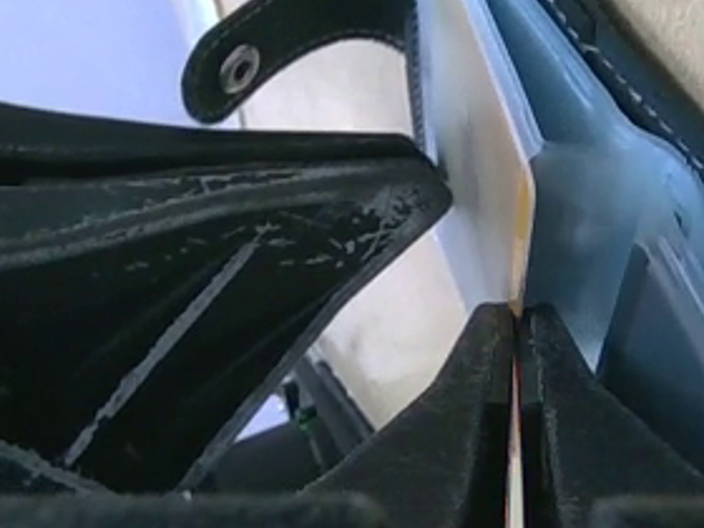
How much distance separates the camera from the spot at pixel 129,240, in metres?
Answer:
roughly 0.161 metres
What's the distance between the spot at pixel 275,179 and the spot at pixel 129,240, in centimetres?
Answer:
roughly 2.5 centimetres
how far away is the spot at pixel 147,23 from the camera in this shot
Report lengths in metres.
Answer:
roughly 0.714 metres
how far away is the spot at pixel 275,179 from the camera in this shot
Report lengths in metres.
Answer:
roughly 0.169 metres
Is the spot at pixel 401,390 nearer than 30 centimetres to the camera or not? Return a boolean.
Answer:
false
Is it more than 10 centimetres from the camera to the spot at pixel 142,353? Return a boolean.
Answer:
true
